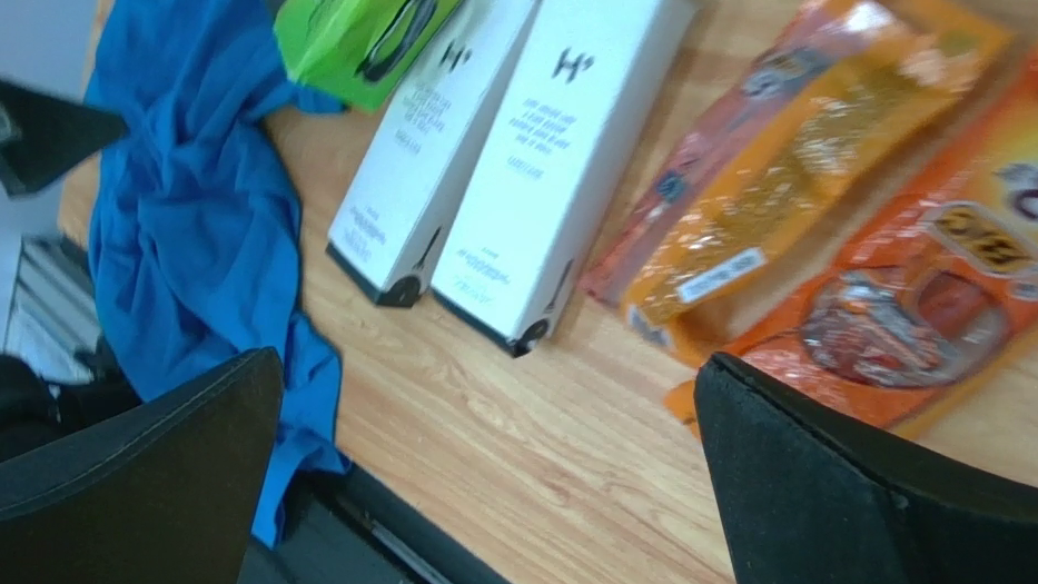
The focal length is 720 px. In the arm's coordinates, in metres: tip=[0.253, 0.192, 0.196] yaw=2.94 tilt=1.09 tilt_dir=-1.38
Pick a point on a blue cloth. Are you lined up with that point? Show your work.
Blue cloth: at (185, 182)
Spot straight below the gripper: (752, 347)
Gap right in the picture ≈ -0.372 m
Gap up in the picture ≈ 0.113 m
Picture right, in the arm's axes = (cos(yaw), sin(yaw)) = (cos(2.94), sin(2.94)) = (-0.980, 0.200)
Picture up, in the arm's axes = (-sin(yaw), cos(yaw)) = (-0.200, -0.980)
Move = gap right · picture right + gap up · picture up = -0.372 · (-0.980, 0.200) + 0.113 · (-0.200, -0.980) = (0.342, -0.185) m
Target = tip + move = (0.253, 0.192) + (0.342, -0.185) = (0.595, 0.007) m
Distance to move = √(0.342² + (-0.185)²) = 0.389 m
Lined up (within 0.02 m)? 0.389 ≥ 0.02, so no
